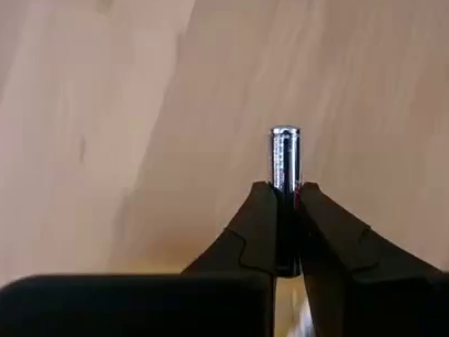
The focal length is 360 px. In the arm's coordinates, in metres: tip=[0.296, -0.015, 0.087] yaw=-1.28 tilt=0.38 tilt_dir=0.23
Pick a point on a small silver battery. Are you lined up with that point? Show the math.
Small silver battery: pixel (283, 161)
Spot straight below the gripper: (268, 181)
Gap right in the image ~ -0.002 m
Gap up in the image ~ 0.014 m
Image right, in the arm's axes = (cos(yaw), sin(yaw)) = (cos(-1.28), sin(-1.28)) = (0.287, -0.958)
Image up, in the arm's axes = (-sin(yaw), cos(yaw)) = (0.958, 0.287)
Move = gap right * image right + gap up * image up = -0.002 * (0.287, -0.958) + 0.014 * (0.958, 0.287) = (0.013, 0.006) m
Target = tip + move = (0.296, -0.015) + (0.013, 0.006) = (0.309, -0.009) m
Length of the move = sqrt(0.013**2 + 0.006**2) = 0.014 m
Lined up (within 0.02 m)? 0.014 < 0.02, so yes
